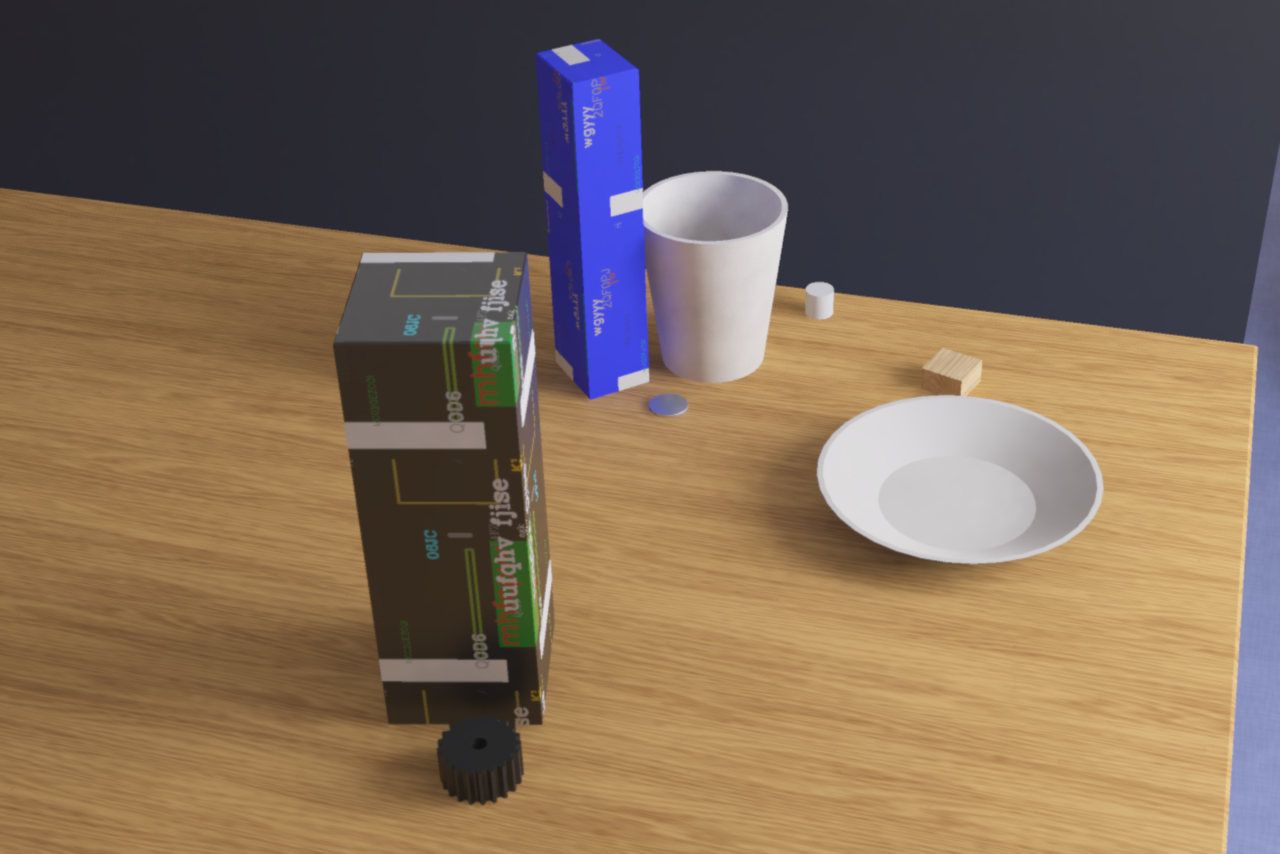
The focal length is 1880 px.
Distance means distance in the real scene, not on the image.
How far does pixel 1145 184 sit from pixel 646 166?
15.93 inches

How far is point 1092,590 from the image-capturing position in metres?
0.93

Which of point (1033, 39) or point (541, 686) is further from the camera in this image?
point (1033, 39)

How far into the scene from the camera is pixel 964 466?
1.01m

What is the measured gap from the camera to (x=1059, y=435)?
100.5cm

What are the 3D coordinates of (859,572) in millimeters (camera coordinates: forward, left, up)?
(948, -111, -73)

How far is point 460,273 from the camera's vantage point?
31.13 inches

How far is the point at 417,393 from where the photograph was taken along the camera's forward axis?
761 mm

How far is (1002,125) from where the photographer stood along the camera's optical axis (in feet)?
4.78

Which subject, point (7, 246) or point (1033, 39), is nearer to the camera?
point (7, 246)

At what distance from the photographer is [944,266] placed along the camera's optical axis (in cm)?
154.2

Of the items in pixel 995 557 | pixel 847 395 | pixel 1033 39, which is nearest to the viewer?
pixel 995 557

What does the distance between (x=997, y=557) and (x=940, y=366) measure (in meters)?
0.18

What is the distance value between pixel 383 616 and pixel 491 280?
16.0cm

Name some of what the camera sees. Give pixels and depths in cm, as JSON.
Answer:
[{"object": "cap", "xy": [819, 300], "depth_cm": 114.0}, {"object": "box", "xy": [449, 482], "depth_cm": 78.6}]

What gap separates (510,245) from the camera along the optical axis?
5.437 ft

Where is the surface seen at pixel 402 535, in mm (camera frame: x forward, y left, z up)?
(803, 102, -46)
